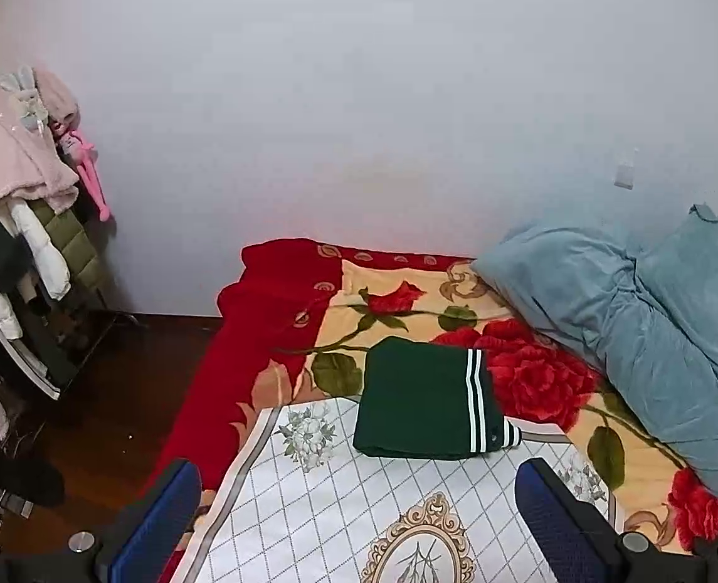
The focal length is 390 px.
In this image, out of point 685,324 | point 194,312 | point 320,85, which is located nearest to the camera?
point 685,324

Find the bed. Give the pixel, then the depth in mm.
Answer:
(202,387), 950 mm

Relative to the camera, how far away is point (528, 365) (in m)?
1.012

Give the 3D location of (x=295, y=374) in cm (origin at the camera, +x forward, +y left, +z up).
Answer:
(100.5, 17.2, -22.1)

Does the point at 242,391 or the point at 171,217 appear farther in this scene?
the point at 171,217

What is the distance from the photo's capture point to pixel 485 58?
1015 mm

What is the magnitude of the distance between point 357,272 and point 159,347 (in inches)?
44.86

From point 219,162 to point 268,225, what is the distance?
1.068 feet

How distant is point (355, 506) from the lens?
28.19 inches

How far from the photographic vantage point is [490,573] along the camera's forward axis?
580mm

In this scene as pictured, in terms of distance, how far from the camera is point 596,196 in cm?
121.9

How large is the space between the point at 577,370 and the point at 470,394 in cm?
40.3

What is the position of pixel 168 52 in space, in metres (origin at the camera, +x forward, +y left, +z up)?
(1.068, 0.667, 0.891)

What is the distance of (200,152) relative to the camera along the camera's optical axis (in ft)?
4.323

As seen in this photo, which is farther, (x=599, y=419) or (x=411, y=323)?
(x=411, y=323)

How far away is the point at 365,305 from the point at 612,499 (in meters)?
0.928

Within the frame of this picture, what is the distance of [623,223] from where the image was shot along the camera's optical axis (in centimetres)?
124.9

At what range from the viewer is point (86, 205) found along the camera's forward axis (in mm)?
1379

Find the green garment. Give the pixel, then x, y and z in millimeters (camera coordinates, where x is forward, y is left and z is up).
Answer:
(419, 401), at (877, -144, -259)
